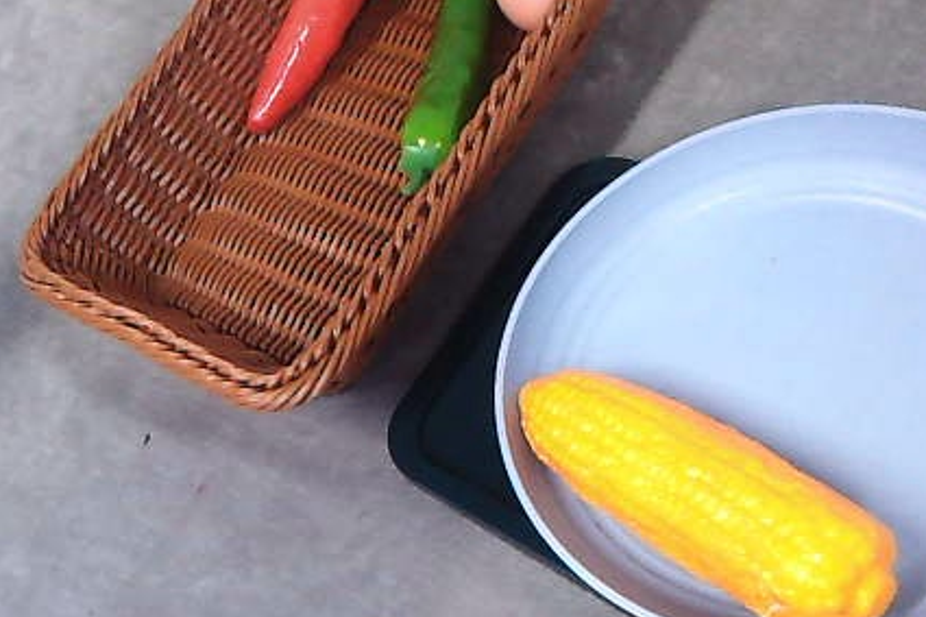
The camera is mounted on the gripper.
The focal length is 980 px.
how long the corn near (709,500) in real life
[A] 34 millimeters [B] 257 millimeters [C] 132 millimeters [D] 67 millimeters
[C] 132 millimeters
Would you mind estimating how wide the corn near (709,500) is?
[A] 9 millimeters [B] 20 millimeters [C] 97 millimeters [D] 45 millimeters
[D] 45 millimeters
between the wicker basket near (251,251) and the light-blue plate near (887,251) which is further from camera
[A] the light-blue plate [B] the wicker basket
[B] the wicker basket
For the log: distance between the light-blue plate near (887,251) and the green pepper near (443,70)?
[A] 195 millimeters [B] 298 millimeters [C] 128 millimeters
[A] 195 millimeters
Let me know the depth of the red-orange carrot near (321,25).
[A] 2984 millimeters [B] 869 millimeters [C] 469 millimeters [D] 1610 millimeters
[C] 469 millimeters
